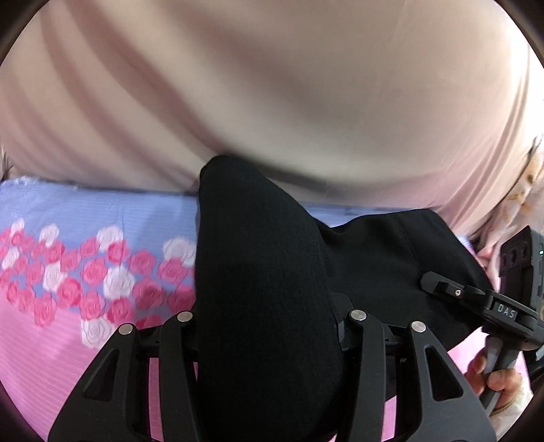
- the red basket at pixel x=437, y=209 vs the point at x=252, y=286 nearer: no red basket visible
- measured depth of the point at x=414, y=163: 216mm
- beige drape pixel: x=272, y=85
- farther target (the point at x=163, y=316, the point at x=403, y=196): the point at x=403, y=196
